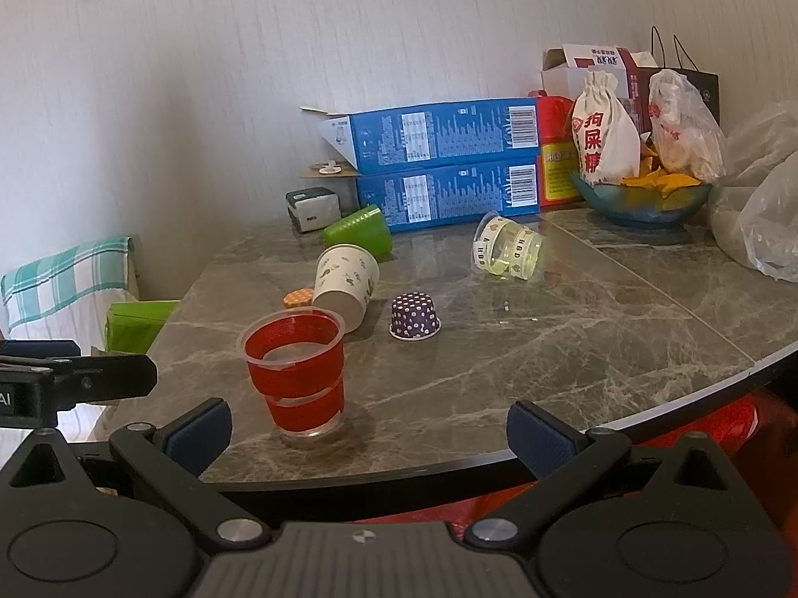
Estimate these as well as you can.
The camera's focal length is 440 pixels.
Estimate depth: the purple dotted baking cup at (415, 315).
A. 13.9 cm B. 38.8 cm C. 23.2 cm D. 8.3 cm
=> B
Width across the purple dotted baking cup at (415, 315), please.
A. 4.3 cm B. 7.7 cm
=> A
